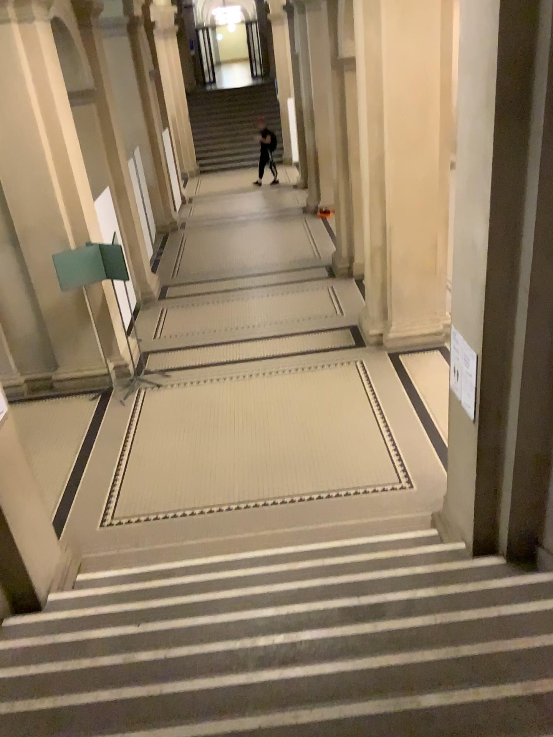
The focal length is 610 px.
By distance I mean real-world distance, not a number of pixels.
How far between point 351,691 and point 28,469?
2.63m

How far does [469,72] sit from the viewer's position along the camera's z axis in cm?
294

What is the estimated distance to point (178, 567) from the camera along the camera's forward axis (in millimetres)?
4523

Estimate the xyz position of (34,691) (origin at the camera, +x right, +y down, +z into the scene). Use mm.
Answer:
(-1156, 1588, 2941)

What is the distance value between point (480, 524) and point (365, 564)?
0.82 meters

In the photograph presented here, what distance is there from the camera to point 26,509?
395cm

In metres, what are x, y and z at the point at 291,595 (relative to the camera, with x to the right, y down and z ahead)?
(0.10, 1.44, 3.75)

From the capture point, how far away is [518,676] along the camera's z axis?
2621mm

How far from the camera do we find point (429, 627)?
3.10 m

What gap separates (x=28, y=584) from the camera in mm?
3977

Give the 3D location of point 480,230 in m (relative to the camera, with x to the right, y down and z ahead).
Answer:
(1.10, -0.69, 3.26)

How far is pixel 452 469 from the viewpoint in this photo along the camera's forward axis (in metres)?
4.06

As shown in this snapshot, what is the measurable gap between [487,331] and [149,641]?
2.54 metres

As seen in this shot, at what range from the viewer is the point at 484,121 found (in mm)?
2969

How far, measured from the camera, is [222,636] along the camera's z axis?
3314 mm

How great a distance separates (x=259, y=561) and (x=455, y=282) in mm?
2427
